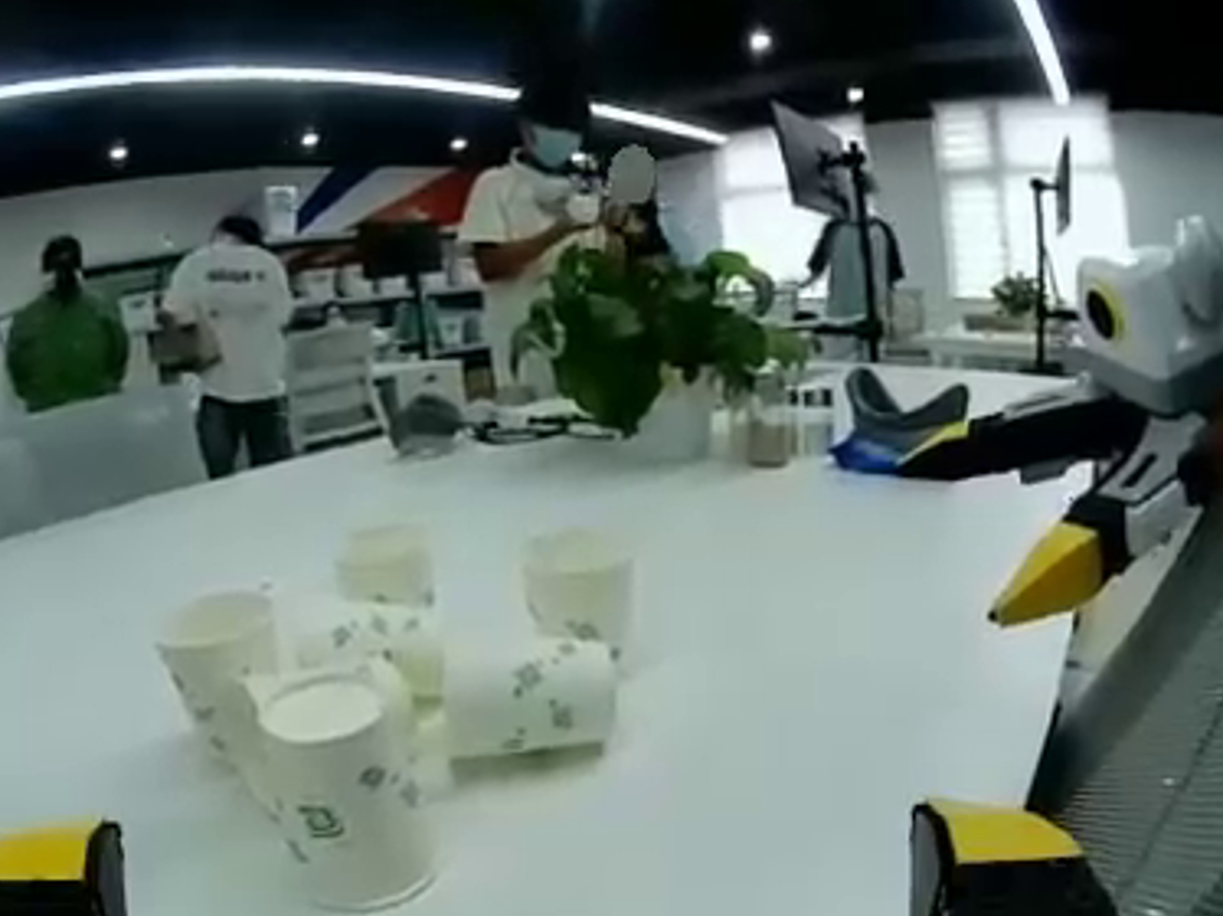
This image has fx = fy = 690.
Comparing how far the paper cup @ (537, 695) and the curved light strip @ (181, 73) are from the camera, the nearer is the paper cup.
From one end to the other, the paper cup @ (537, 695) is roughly 8.4cm.
